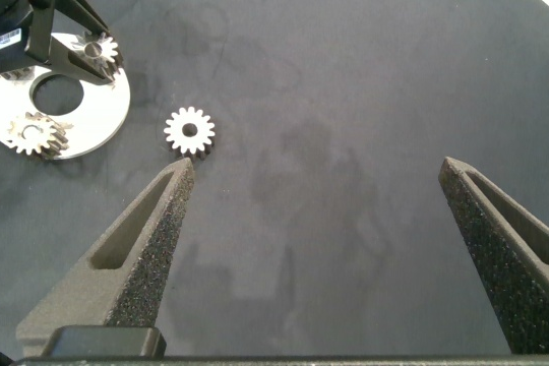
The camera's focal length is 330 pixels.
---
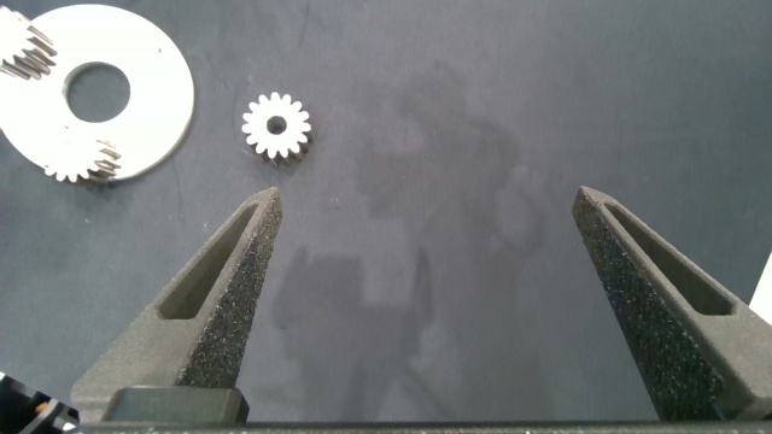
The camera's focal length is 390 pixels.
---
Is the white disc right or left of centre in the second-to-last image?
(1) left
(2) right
(1) left

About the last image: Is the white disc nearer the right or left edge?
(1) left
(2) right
(1) left

